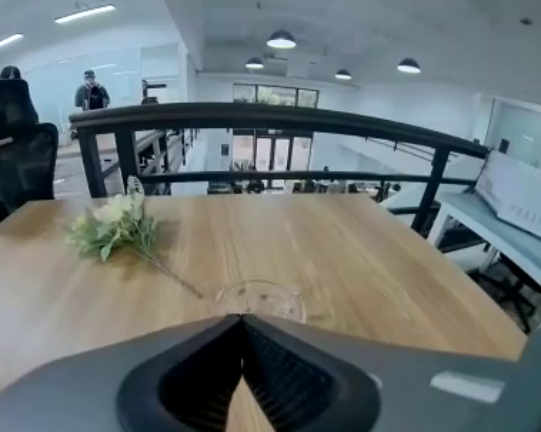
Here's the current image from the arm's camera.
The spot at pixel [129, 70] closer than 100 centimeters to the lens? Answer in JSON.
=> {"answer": false}
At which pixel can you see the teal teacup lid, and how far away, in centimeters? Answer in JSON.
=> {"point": null, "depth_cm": null}
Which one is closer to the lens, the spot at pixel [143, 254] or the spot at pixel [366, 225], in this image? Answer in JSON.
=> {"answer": "spot at pixel [143, 254]"}
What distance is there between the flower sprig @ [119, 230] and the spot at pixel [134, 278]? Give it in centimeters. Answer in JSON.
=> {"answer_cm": 9.3}
